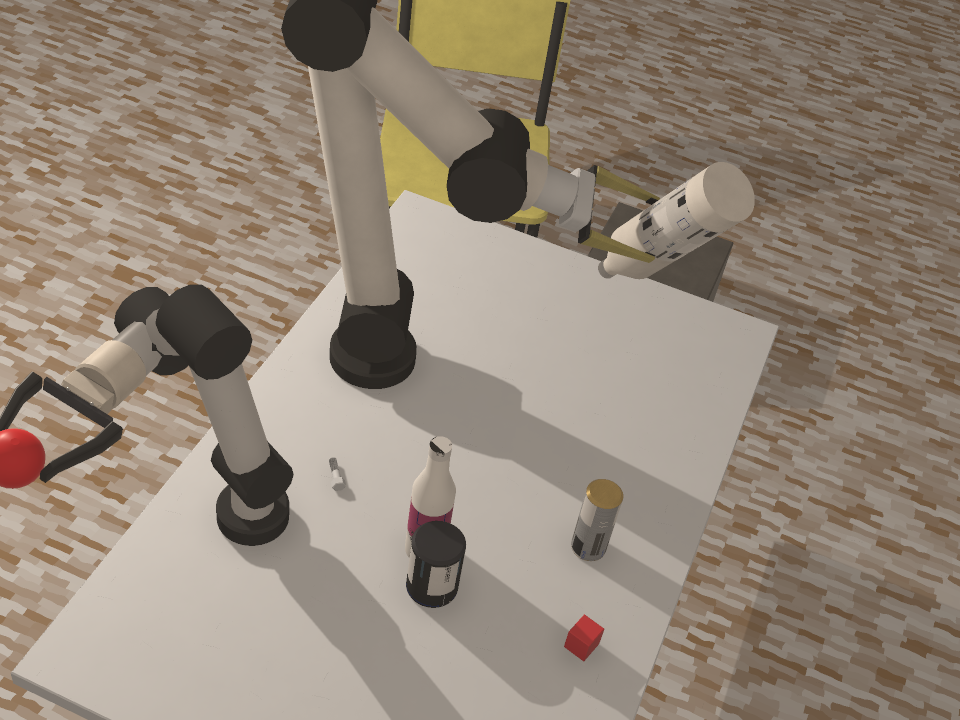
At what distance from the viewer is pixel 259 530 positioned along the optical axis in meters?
1.725

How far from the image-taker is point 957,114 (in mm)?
4446

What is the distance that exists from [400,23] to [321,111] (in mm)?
1501

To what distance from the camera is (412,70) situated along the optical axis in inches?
62.80

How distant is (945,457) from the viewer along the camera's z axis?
10.590ft

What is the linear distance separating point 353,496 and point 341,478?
3.2 cm

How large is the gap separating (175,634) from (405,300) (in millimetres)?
625

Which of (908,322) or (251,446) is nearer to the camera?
(251,446)

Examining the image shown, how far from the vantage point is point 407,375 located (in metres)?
2.004

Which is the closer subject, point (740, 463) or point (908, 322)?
point (740, 463)

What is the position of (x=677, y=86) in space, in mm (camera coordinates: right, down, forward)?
(701, -971, 4350)

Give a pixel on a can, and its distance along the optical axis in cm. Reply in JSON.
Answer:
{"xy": [435, 563], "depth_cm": 163.3}

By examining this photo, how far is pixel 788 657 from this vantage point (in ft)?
8.972

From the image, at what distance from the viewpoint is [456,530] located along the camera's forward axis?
1.672 meters

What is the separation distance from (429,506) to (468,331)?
1.680 ft

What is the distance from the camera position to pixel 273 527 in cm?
173.4

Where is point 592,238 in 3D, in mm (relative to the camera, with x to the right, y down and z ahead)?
(159, -171, 1727)

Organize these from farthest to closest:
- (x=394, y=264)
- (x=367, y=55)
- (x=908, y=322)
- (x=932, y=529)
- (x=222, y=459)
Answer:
(x=908, y=322) → (x=932, y=529) → (x=394, y=264) → (x=222, y=459) → (x=367, y=55)
